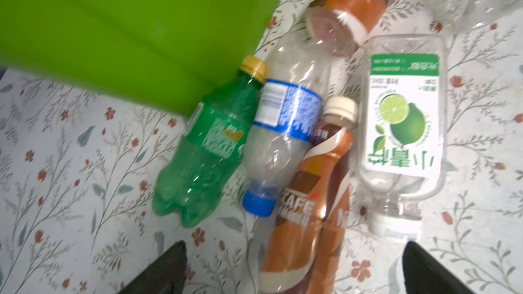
<question>Does the brown coffee bottle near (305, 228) appear on the left or right relative to the tool tip? Tell me briefly.</question>
<answer>Right, as far as I can tell.</answer>
<question>What's the depth to the brown coffee bottle? Tell me briefly.</question>
<answer>6.3 inches, roughly.</answer>
